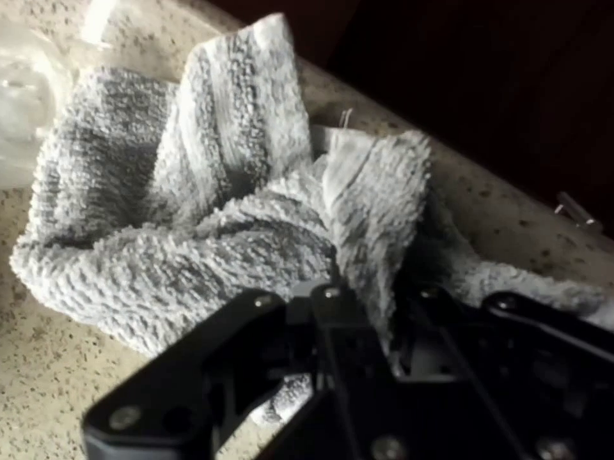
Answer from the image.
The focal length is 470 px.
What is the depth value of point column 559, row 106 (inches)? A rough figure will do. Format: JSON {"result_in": 33}
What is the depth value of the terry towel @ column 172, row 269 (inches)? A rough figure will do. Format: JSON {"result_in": 6}
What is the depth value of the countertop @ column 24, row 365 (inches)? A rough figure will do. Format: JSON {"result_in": 11}
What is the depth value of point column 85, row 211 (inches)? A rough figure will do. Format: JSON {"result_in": 7}
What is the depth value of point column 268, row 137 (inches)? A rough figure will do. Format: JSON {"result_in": 7}
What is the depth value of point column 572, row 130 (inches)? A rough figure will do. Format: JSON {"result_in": 33}
